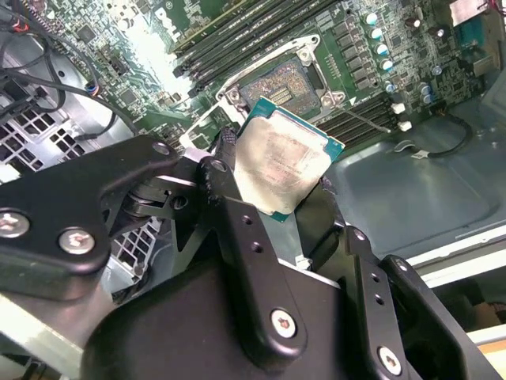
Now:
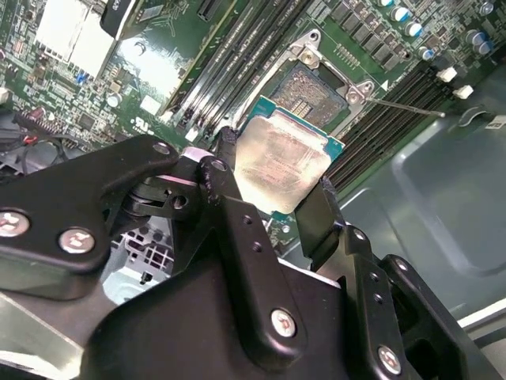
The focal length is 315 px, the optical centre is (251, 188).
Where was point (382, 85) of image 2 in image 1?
[350, 100]
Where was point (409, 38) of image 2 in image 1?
[381, 70]
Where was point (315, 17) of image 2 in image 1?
[320, 25]
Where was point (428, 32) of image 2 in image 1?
[395, 71]
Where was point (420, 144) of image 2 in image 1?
[361, 157]
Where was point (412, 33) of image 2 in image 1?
[384, 67]
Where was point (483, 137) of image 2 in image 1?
[408, 163]
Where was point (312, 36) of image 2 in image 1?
[313, 39]
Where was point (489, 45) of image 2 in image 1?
[430, 98]
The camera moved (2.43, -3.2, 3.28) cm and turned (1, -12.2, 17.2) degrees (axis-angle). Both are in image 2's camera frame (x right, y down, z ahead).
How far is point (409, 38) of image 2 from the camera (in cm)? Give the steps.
In image 1: (381, 70)
Lens distortion: small
Corrected for the turn = (381, 70) rotated by (-1, 12.2, -17.2) degrees = (419, 17)
Shift in y = 17 − 38 = -21 px
Pixels from centre = 17 − 188 = -171 px
Depth = (focal length × move down − pixels from centre × move ahead) / shift = (315 × (-3.2) − (-171) × 3.28) / (-21) = (-1008 − (-560.88)) / (-21) = -447.12 / (-21) = 21.3 cm
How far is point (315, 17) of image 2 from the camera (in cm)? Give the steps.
In image 1: (320, 25)
Lens distortion: small
Corrected for the turn = (320, 25) rotated by (-1, 12.2, -17.2) degrees = (338, -1)
Shift in x = 338 − 315 = 23 px
Pixels from centre = 338 − 251 = 87 px
Depth = (focal length × move right − pixels from centre × move ahead) / shift = (315 × 2.43 − 87 × 3.28) / 23 = (765.45 − 285.36) / 23 = 480.09 / 23 = 20.9 cm
